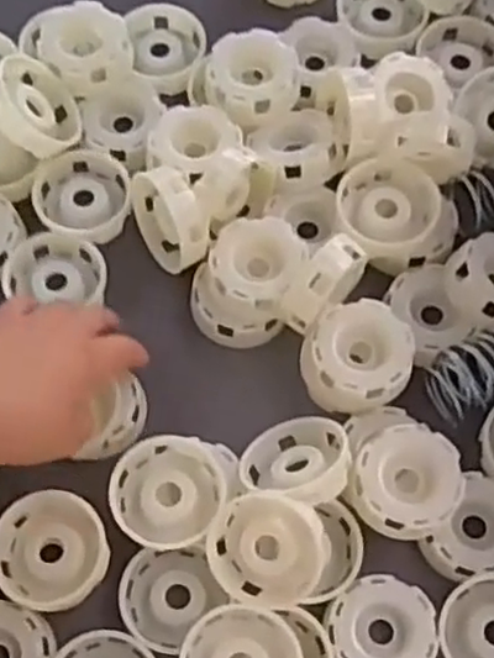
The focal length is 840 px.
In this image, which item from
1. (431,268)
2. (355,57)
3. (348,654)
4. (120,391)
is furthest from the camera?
(355,57)

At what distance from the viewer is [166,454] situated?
0.499 meters

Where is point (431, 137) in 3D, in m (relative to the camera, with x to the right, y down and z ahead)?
(0.120, -0.121, 0.579)

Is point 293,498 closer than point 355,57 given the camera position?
Yes

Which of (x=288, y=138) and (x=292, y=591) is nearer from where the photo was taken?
(x=292, y=591)

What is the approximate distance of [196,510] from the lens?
0.486 metres

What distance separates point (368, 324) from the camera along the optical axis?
520 mm

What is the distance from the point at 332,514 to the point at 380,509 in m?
0.044

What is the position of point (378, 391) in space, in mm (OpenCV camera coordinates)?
(79, 39, 505)

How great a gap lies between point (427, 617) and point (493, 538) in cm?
6.7

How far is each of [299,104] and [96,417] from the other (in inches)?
10.98

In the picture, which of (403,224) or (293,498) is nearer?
(293,498)

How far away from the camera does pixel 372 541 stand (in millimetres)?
485

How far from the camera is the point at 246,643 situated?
1.445 feet

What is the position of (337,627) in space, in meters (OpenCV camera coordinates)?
(0.052, 0.169, 0.457)

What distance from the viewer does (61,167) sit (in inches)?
23.96

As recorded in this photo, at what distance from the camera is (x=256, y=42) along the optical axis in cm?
61.9

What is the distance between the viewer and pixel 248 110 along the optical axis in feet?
1.969

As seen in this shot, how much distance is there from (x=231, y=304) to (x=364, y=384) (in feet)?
0.324

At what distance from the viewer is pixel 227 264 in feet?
1.773

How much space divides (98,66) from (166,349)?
20.4 cm

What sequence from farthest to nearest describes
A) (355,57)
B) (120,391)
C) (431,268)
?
1. (355,57)
2. (431,268)
3. (120,391)

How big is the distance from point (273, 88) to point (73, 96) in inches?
5.56
